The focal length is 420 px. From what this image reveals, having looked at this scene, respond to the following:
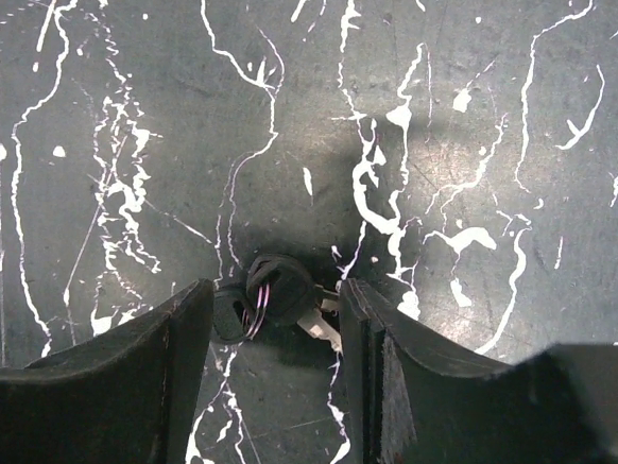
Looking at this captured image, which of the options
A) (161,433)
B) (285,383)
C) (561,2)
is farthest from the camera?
(285,383)

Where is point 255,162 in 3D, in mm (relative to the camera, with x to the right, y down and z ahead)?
(-20, -26, 156)

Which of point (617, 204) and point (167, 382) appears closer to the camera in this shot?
point (167, 382)

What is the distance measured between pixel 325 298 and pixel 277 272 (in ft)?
0.069

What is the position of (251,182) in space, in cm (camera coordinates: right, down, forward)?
(-2.2, -1.9, 15.8)

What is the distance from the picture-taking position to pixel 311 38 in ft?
0.483

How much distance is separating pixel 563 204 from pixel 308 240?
8.9 centimetres

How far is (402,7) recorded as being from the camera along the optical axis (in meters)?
0.142

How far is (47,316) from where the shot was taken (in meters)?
0.178

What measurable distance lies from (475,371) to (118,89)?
157 millimetres

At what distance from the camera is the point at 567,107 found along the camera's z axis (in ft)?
0.459

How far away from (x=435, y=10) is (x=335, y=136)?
5.3 cm

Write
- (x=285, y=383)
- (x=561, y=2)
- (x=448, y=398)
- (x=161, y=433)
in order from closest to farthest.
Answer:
(x=448, y=398) < (x=161, y=433) < (x=561, y=2) < (x=285, y=383)

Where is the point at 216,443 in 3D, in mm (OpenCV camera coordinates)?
(-40, 91, 177)

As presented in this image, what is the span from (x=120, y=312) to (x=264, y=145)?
0.093 m

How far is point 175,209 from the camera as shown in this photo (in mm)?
163

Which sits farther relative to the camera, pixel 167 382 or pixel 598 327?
pixel 598 327

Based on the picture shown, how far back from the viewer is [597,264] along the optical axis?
14.6 centimetres

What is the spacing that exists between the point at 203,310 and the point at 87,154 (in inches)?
3.44

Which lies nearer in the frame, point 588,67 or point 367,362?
point 367,362

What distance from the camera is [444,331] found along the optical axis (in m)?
0.157

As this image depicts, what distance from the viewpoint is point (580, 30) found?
0.136 m

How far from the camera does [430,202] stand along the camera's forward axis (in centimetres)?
15.0
